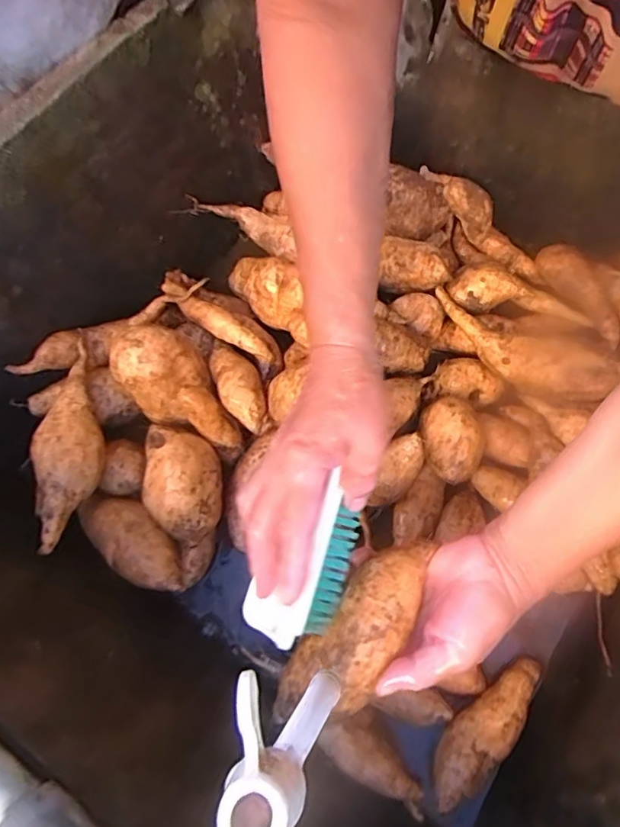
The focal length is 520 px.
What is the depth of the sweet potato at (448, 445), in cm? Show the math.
Opposite edges: (452, 396), (452, 484)
Real span ≈ 7.8 cm
Span in pixels = 484 − 396 = 88 px
Depth = focal length × real span ÷ span in pixels = 520 × 7.8 ÷ 88 = 46.1 cm
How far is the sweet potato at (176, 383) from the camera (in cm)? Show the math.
Opposite edges: (127, 329), (234, 456)
Real span ≈ 14.4 cm
Span in pixels = √((234 − 127)² + (456 − 329)²) = 166 px
Depth = focal length × real span ÷ span in pixels = 520 × 14.4 ÷ 166 = 45.1 cm
